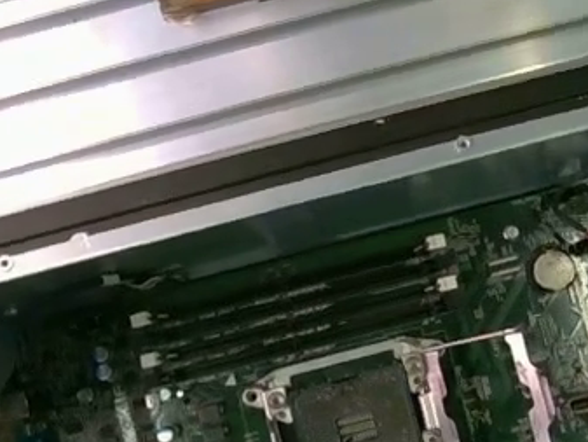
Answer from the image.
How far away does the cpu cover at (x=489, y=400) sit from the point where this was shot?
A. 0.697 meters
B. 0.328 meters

B. 0.328 meters

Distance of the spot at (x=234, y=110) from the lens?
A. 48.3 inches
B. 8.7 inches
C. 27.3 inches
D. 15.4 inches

D. 15.4 inches

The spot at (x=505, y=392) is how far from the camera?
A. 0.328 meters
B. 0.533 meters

A. 0.328 meters

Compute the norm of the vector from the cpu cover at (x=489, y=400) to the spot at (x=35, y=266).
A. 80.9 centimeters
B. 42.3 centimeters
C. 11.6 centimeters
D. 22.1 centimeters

D. 22.1 centimeters

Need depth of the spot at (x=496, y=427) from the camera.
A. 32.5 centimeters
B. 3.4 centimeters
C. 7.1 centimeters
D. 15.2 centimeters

A. 32.5 centimeters

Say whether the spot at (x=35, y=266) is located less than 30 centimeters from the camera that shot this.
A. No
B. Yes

B. Yes

